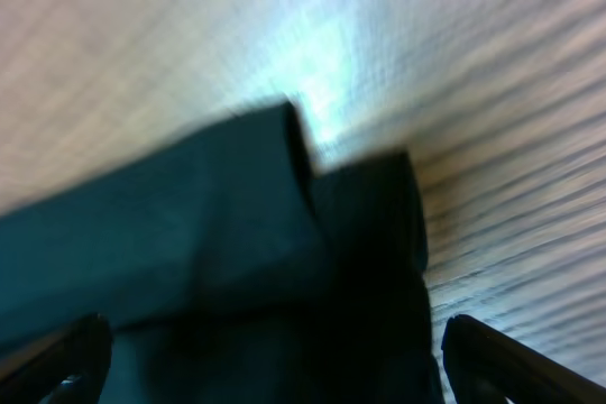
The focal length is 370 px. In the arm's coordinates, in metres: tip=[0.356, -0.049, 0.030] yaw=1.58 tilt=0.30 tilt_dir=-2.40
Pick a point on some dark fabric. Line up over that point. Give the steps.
Dark fabric: at (246, 263)
Spot straight below the gripper: (298, 274)
Error right in the picture: about -0.020 m
Error up in the picture: about 0.002 m
Picture right, in the arm's axes = (cos(yaw), sin(yaw)) = (cos(1.58), sin(1.58)) = (-0.009, 1.000)
Picture up, in the arm's axes = (-sin(yaw), cos(yaw)) = (-1.000, -0.009)
Move = error right * picture right + error up * picture up = -0.020 * (-0.009, 1.000) + 0.002 * (-1.000, -0.009) = (-0.002, -0.020) m
Goal = tip + move = (0.356, -0.049) + (-0.002, -0.020) = (0.354, -0.069) m
Length of the move = sqrt((-0.002)^2 + (-0.020)^2) = 0.02010 m
Lined up to begin with (within 0.02 m)? 0.02010 >= 0.02, so no
